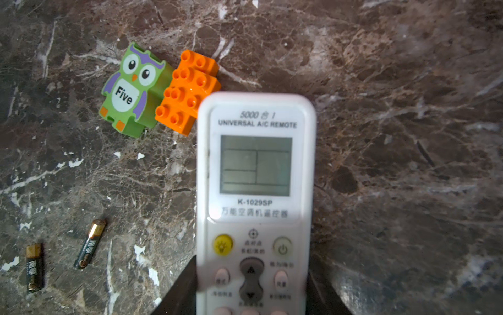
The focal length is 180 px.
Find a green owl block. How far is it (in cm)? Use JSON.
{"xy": [133, 89], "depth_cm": 15.3}
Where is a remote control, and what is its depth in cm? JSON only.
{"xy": [255, 129], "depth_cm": 7.1}
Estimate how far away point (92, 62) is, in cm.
19.7
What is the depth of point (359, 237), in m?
0.115
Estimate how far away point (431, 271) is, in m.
0.104
